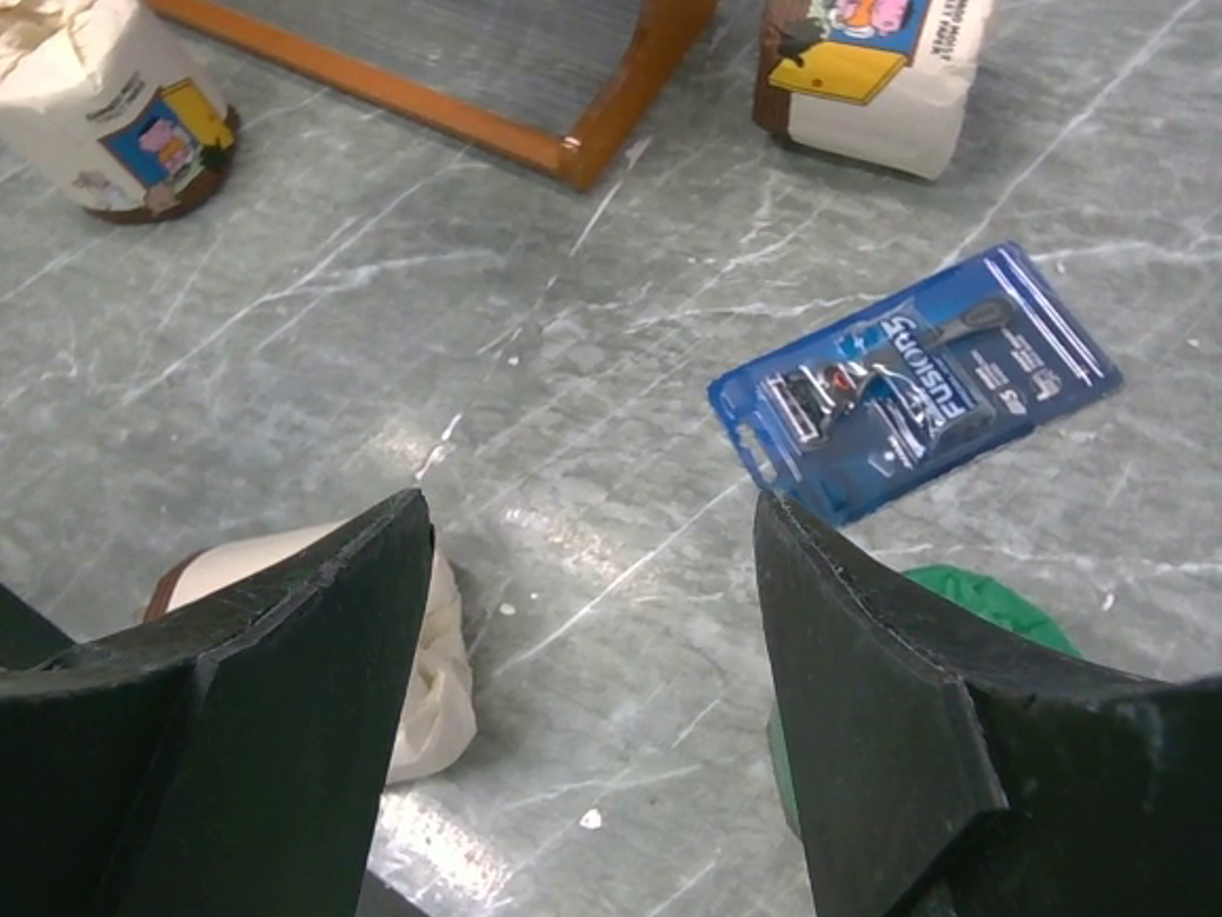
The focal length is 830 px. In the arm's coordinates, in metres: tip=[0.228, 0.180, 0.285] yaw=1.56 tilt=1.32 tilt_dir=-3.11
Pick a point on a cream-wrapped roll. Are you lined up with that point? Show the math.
Cream-wrapped roll: at (877, 22)
Spot straight below the gripper: (695, 689)
Offset right in the picture ≈ 0.111 m
Offset up in the picture ≈ 0.312 m
Picture right, in the arm's axes = (cos(yaw), sin(yaw)) = (cos(1.56), sin(1.56)) = (0.011, 1.000)
Picture up, in the arm's axes = (-sin(yaw), cos(yaw)) = (-1.000, 0.011)
Move = offset right × picture right + offset up × picture up = 0.111 × (0.011, 1.000) + 0.312 × (-1.000, 0.011) = (-0.311, 0.114) m
Goal = tip + move = (0.228, 0.180) + (-0.311, 0.114) = (-0.083, 0.294) m
Length of the move = √((-0.311)² + 0.114²) = 0.331 m
Lined up (within 0.02 m)? 0.331 ≥ 0.02, so no
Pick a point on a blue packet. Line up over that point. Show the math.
Blue packet: at (955, 365)
Spot straight below the gripper: (695, 689)
Offset right in the picture ≈ 0.139 m
Offset up in the picture ≈ 0.154 m
Picture right, in the arm's axes = (cos(yaw), sin(yaw)) = (cos(1.56), sin(1.56)) = (0.011, 1.000)
Picture up, in the arm's axes = (-sin(yaw), cos(yaw)) = (-1.000, 0.011)
Move = offset right × picture right + offset up × picture up = 0.139 × (0.011, 1.000) + 0.154 × (-1.000, 0.011) = (-0.152, 0.141) m
Goal = tip + move = (0.228, 0.180) + (-0.152, 0.141) = (0.076, 0.321) m
Length of the move = √((-0.152)² + 0.141²) = 0.207 m
Lined up before the move (within 0.02 m)? 0.207 ≥ 0.02, so no
